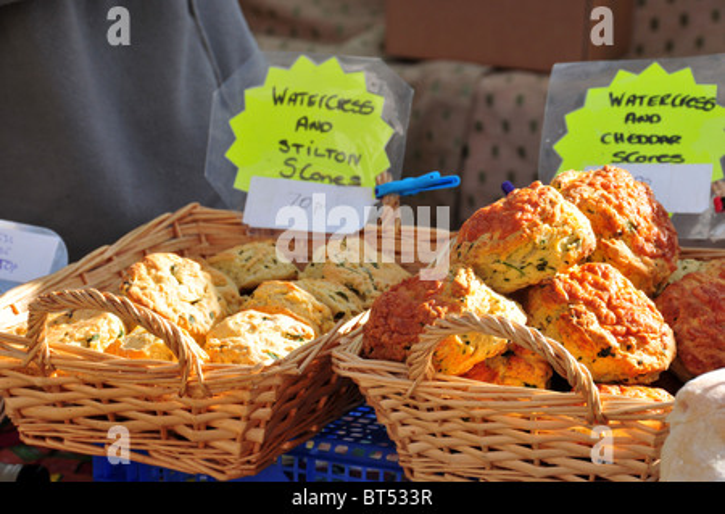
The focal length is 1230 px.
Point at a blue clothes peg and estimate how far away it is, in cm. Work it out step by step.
Position in the image: (416, 184)
Edges: (376, 190), (459, 178)
Apparent size = √((459 - 376)² + (190 - 178)²) = 84 px
Real size ≈ 7.0 cm
Distance from the camera = focal length × real size / apparent size = 1230 × 7.0 / 84 = 102.5 cm
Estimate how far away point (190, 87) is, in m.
1.183
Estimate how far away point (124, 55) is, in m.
1.132
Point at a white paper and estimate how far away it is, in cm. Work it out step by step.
Position in the image: (306, 205)
Edges: (247, 203), (374, 203)
Apparent size = 374 - 247 = 127 px
Real size ≈ 11.1 cm
Distance from the camera = focal length × real size / apparent size = 1230 × 11.1 / 127 = 107.5 cm
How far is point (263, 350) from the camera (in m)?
0.796
